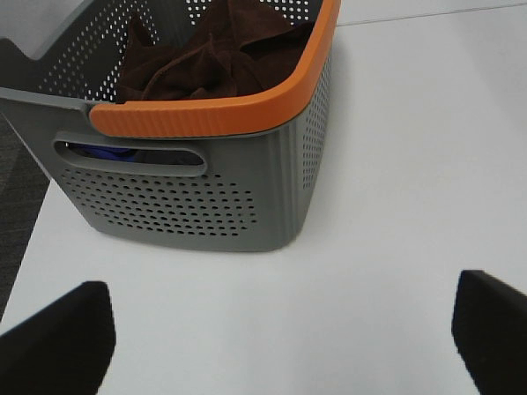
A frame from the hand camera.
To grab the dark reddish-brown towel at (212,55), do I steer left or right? left
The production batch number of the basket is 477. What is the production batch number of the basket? 477
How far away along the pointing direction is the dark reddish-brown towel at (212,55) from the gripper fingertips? roughly 0.35 m
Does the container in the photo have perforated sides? Yes, it does.
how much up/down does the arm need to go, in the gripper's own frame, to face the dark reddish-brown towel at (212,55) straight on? up 0.05 m
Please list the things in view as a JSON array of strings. ["grey basket with orange rim", "dark brown fabric", "blue item", "white surface", "black gripper fingers"]
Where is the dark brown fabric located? In the grey basket
